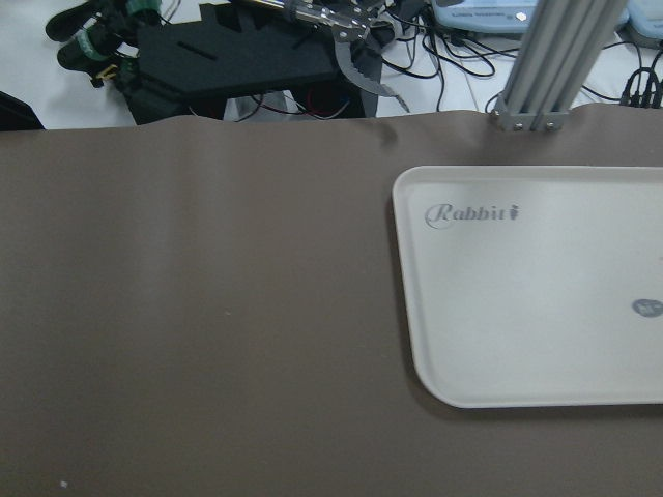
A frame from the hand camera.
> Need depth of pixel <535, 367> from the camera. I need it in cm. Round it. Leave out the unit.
36
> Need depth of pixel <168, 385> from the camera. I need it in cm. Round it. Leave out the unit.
34
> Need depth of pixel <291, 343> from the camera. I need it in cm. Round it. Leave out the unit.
36
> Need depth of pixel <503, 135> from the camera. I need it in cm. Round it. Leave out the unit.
47
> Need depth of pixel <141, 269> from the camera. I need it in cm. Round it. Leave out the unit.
39
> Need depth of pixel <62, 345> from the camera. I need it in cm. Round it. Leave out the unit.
35
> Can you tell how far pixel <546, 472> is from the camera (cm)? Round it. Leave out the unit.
32
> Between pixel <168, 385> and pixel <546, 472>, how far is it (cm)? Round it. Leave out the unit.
27
